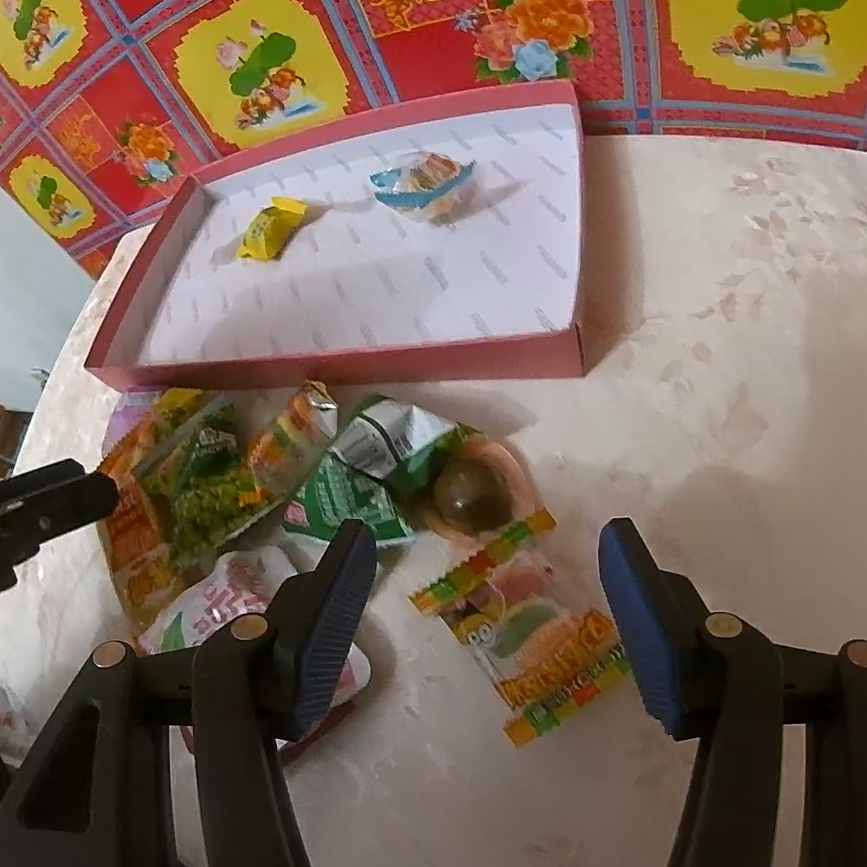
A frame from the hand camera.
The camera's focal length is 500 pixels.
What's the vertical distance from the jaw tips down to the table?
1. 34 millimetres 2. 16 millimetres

1

